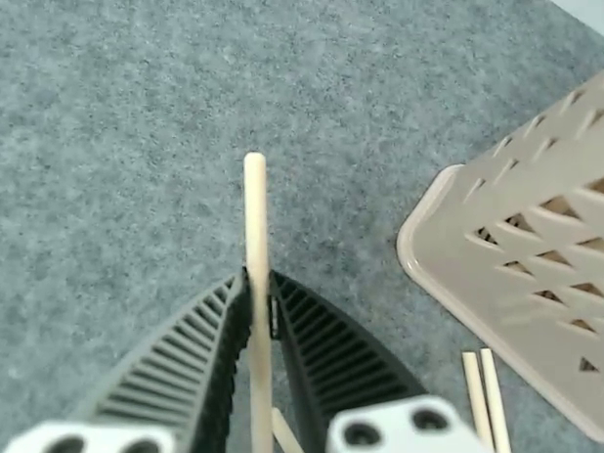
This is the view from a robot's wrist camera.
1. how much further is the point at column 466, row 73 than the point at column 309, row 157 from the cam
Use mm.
52 millimeters
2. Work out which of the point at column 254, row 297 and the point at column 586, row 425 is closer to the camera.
The point at column 254, row 297
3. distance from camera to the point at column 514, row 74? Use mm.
270 millimeters
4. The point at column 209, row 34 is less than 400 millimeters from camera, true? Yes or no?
Yes
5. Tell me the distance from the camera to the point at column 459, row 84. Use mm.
252 millimeters
